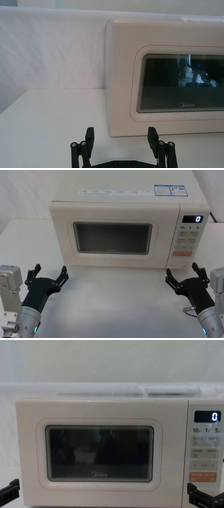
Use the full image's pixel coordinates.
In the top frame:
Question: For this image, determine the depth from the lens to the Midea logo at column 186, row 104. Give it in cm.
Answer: approximately 29.5cm

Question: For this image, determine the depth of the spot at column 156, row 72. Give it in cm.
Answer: approximately 25.6cm

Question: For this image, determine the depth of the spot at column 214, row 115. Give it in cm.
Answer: approximately 31.1cm

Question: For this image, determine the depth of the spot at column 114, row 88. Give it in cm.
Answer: approximately 25.5cm

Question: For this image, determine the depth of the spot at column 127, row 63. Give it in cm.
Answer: approximately 23.8cm

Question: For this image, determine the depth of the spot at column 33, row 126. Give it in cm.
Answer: approximately 35.0cm

